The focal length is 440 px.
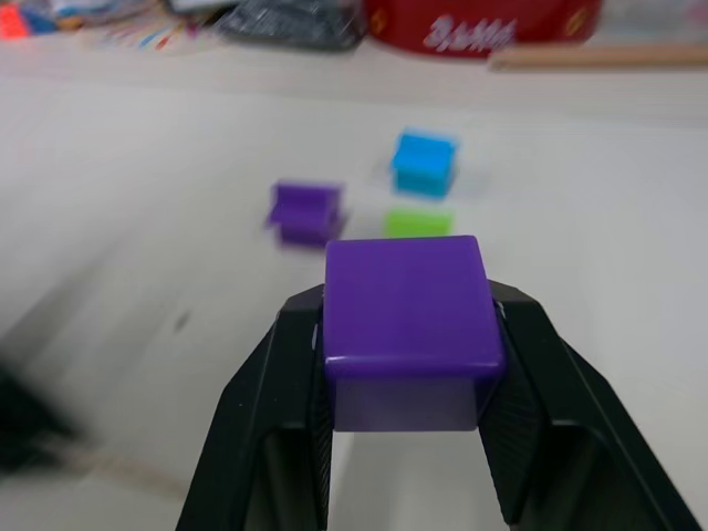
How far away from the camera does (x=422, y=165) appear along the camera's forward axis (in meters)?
0.243

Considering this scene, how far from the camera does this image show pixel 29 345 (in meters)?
0.189

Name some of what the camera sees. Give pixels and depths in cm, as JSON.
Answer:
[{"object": "glossy purple plastic cube", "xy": [405, 332], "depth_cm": 7.1}]

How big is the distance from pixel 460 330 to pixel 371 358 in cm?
1.5

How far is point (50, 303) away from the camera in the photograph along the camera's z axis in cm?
20.8

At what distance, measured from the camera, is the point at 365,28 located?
0.445 metres

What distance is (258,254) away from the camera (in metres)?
0.224

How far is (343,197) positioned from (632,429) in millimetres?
210

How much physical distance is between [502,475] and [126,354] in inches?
6.55

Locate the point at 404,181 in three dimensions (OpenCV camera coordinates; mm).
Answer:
(29, -46, 251)

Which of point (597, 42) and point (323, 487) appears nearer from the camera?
point (323, 487)

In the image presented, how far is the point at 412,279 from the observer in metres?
0.077

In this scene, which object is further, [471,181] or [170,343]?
[471,181]

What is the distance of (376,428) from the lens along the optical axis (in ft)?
0.268

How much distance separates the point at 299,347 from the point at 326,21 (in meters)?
0.444

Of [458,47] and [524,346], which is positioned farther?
[458,47]

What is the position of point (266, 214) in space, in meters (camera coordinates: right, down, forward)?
(-0.051, -0.027, 0.248)

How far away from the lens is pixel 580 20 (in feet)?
1.291
